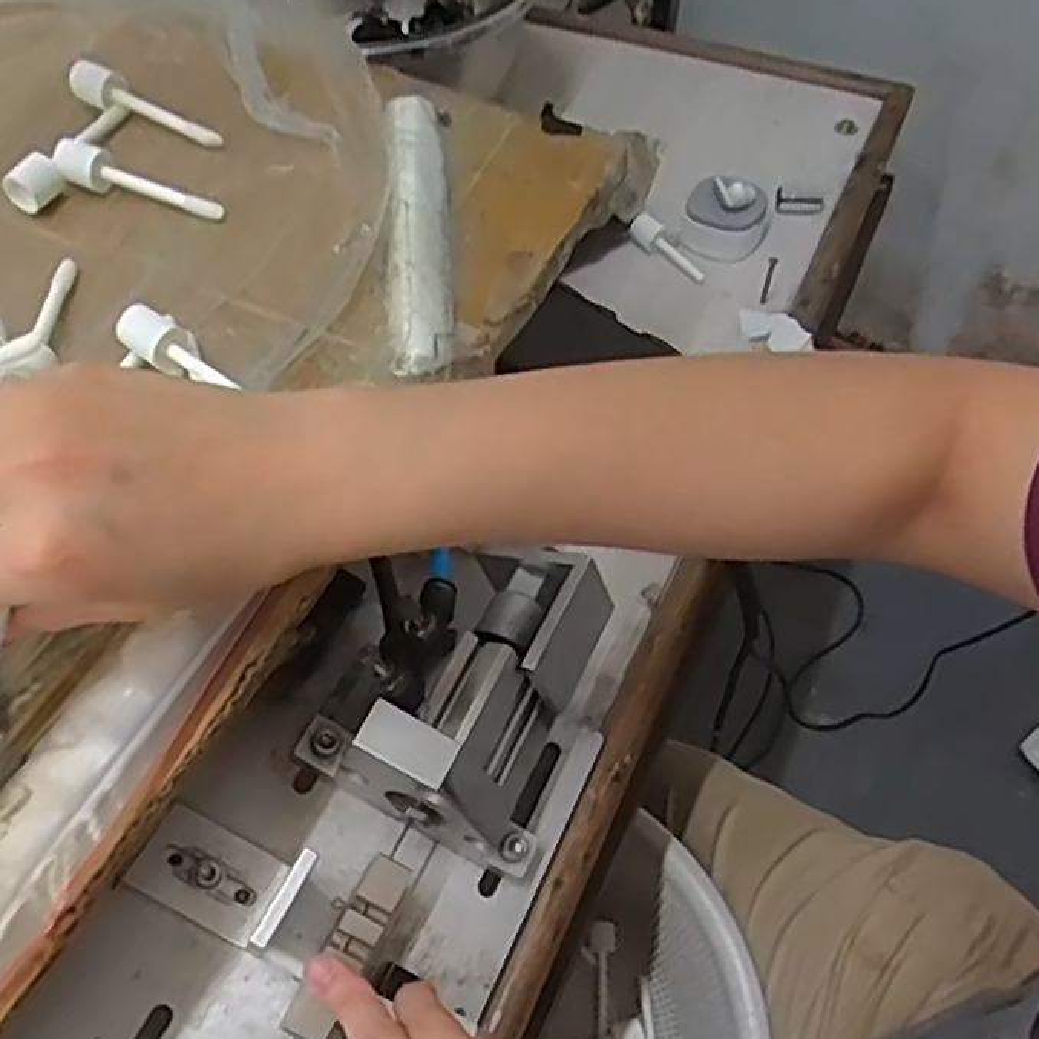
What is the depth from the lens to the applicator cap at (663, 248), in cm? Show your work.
Edge pixels: (631, 220), (704, 282)
Actual span across the view ≈ 6.7 cm
Apparent span = sqrt((704 - 631)^2 + (282 - 220)^2) = 96 px
Focal length ≈ 910 px
Depth = focal length * actual span / apparent span = 910 * 6.7 / 96 = 63.5 cm
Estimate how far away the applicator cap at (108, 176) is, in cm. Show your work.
Edge pixels: (53, 150), (219, 222)
Actual span across the view ≈ 8.4 cm
Apparent span = sqrt((219 - 53)^2 + (222 - 150)^2) = 181 px
Depth = focal length * actual span / apparent span = 910 * 8.4 / 181 = 42.2 cm
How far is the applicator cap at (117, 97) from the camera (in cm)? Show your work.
Edge pixels: (71, 65), (218, 149)
Actual span across the view ≈ 8.2 cm
Apparent span = sqrt((218 - 71)^2 + (149 - 65)^2) = 169 px
Depth = focal length * actual span / apparent span = 910 * 8.2 / 169 = 44.2 cm
